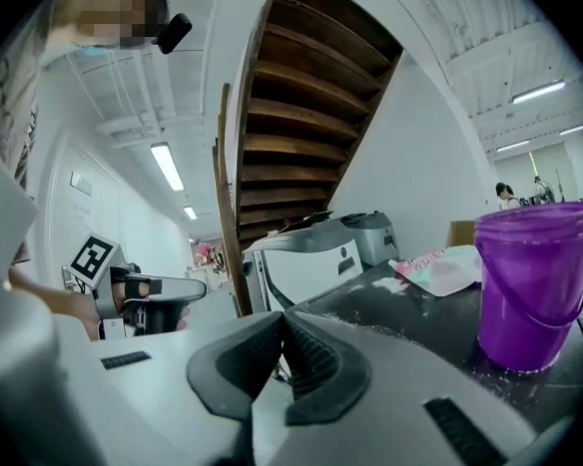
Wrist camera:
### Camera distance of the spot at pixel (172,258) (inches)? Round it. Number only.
109

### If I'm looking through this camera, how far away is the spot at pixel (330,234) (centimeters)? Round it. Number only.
69

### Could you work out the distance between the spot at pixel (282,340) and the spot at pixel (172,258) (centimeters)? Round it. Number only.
378

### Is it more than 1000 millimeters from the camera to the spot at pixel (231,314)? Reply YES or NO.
YES.

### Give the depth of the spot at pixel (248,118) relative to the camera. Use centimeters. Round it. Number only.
89

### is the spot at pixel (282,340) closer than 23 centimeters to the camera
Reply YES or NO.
YES.

